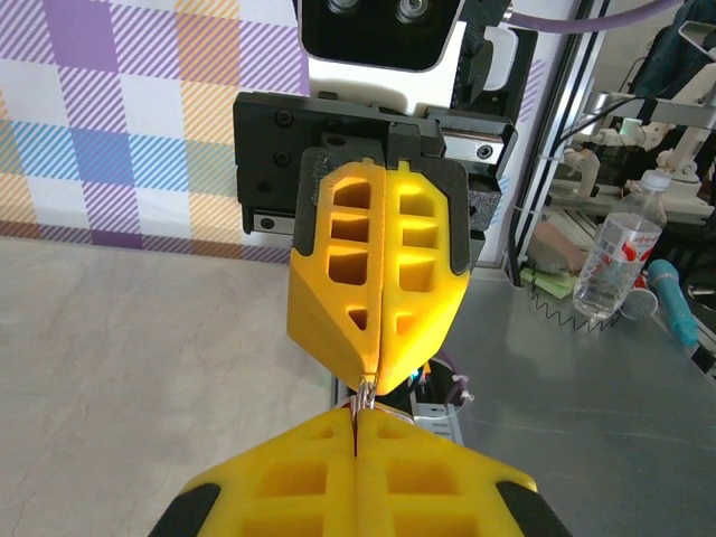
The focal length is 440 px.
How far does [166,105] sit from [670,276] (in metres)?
0.882

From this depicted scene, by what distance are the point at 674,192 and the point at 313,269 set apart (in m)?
1.284

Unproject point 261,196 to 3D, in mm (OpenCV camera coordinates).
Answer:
(-34, -28, 166)

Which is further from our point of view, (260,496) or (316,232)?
(316,232)

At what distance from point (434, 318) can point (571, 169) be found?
117.4cm

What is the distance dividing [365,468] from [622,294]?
0.711 meters

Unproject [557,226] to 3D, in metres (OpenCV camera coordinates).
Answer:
(0.468, -0.099, 0.993)

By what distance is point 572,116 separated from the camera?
0.635 meters

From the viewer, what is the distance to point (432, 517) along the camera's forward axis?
60mm

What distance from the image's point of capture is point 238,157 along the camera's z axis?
0.152 m

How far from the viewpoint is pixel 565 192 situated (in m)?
1.136

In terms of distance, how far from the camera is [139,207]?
0.747 metres

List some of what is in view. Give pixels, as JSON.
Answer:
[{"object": "keyring", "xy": [363, 394]}]

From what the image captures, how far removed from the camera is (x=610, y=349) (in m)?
0.620

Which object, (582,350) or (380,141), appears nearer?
(380,141)

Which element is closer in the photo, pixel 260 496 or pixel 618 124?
pixel 260 496

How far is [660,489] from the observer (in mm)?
434

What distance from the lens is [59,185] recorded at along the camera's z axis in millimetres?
725
